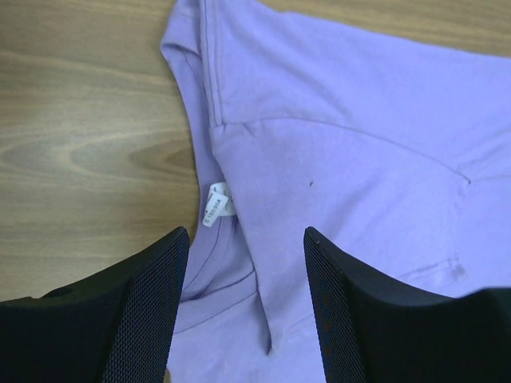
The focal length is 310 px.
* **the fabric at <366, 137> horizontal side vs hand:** right
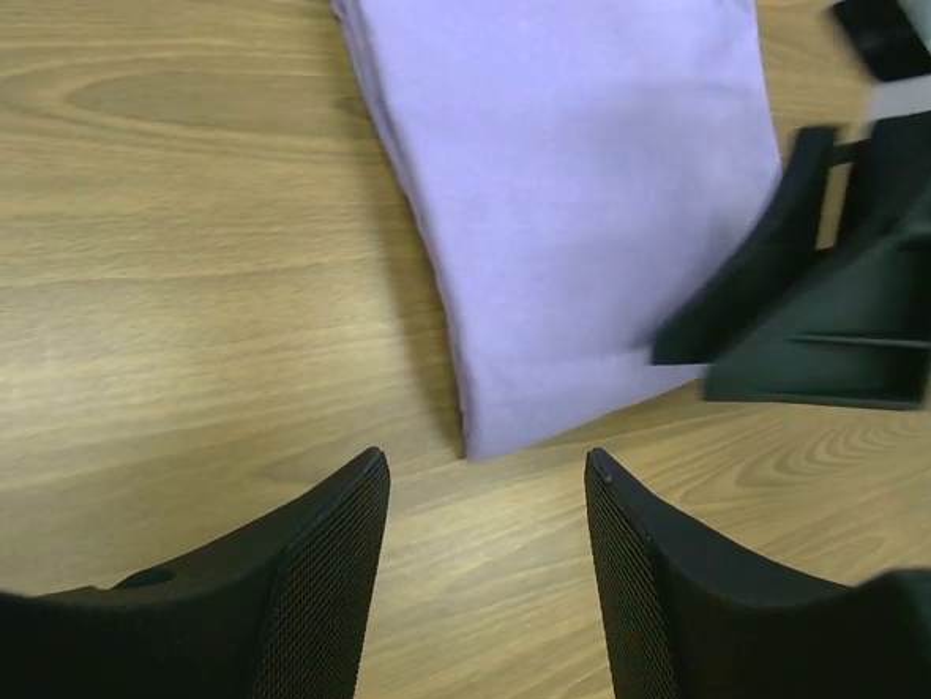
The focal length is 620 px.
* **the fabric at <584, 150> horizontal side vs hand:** right
